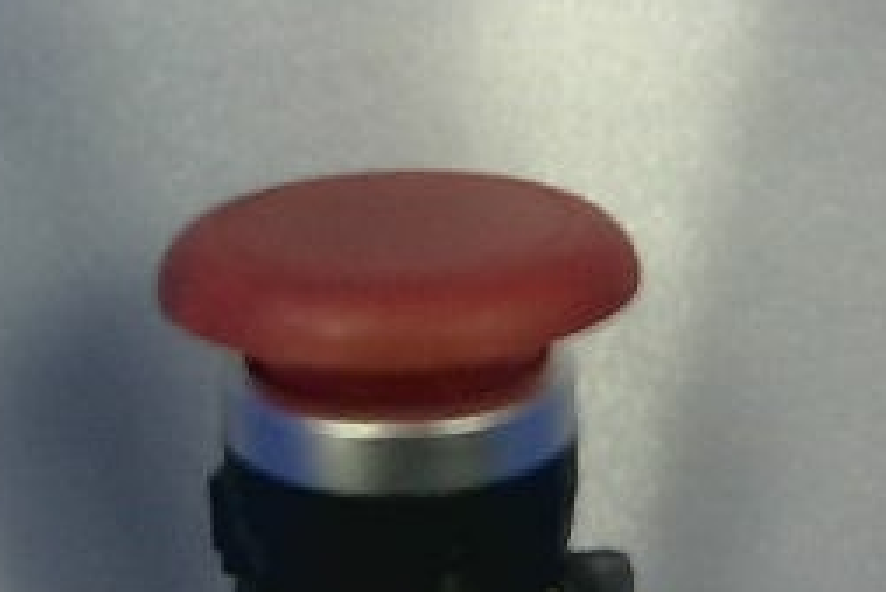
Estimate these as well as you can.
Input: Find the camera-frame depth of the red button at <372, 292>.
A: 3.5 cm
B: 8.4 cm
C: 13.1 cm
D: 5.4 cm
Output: C
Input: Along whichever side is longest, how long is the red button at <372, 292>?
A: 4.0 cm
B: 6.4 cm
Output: A
